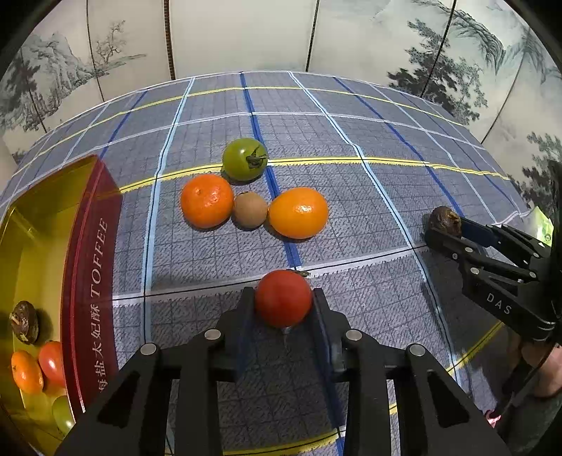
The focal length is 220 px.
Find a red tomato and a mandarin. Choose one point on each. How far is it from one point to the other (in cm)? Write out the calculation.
Red tomato: pixel (283, 297), depth: about 10.1 cm
Mandarin: pixel (206, 201), depth: about 13.1 cm
Offset in the image plane: about 7.1 cm
Depth offset = 13.1 - 10.1 = 3.0 cm
Total distance = sqrt(offset in the image plane^2 + depth offset^2) = sqrt(7.1^2 + 3.0^2) = 7.7 cm
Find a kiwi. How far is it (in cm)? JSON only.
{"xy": [250, 209], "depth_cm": 13.7}
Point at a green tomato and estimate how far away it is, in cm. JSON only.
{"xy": [245, 159], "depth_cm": 15.4}
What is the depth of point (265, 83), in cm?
31.7
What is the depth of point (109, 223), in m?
0.13
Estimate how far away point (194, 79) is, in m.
0.33
